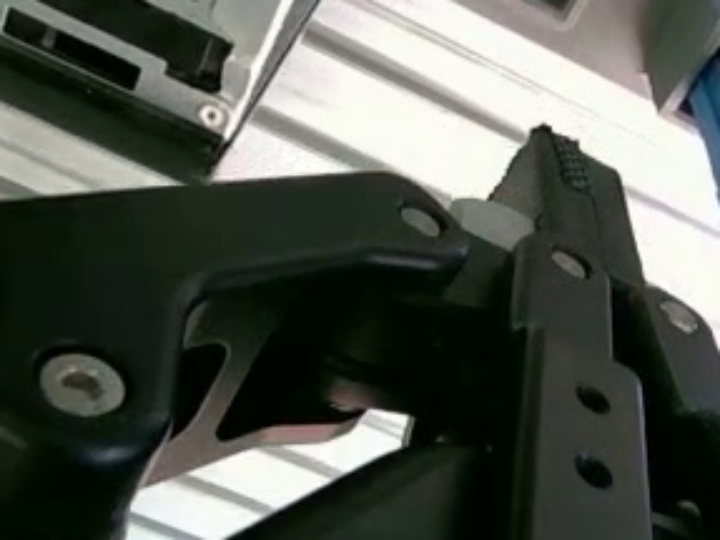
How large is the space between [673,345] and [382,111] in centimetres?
27.5

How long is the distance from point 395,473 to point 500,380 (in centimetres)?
1.9

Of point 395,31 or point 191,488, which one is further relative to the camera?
point 191,488

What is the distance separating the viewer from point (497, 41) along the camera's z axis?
1.170ft

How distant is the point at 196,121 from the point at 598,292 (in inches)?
4.44

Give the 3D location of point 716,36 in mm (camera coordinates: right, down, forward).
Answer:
(111, -73, 299)

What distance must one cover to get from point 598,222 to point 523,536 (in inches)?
2.87

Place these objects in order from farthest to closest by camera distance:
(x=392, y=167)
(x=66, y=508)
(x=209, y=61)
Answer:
(x=392, y=167) > (x=209, y=61) > (x=66, y=508)

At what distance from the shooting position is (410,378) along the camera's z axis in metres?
0.112

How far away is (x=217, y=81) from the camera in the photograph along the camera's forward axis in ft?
0.661

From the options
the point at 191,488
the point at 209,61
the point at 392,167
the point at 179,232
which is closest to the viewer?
the point at 179,232

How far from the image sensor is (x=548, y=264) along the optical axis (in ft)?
0.382

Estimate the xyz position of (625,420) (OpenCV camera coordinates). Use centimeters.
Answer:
(2.5, 1.4, 9.1)

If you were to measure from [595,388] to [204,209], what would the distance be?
0.042 m

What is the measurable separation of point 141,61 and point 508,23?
182 millimetres

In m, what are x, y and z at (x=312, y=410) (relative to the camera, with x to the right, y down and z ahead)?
(-0.005, 0.015, 0.109)

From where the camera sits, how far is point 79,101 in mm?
206

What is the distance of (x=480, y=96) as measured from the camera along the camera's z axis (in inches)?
14.55

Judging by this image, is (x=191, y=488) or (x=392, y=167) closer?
(x=392, y=167)

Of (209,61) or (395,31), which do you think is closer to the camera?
(209,61)

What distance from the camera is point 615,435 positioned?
8.8 cm

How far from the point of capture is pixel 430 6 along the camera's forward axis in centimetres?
35.4

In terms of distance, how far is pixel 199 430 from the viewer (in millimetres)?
99
